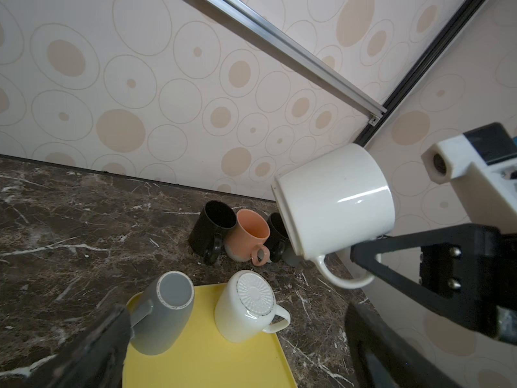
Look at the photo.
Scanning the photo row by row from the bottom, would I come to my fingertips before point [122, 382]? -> No.
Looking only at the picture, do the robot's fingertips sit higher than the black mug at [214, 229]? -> No.
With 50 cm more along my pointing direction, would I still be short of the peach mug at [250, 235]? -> No
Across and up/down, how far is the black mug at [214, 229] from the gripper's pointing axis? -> Aligning the claw with the black mug at [214, 229] in the gripper's frame takes 4.5 cm to the left and 17.1 cm down.
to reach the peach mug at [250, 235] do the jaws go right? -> Yes
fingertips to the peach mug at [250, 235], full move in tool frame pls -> You'd move 3.1 cm to the right, 19.9 cm down and 32.5 cm forward.
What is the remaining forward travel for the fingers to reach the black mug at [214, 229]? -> Around 30.8 cm to go.
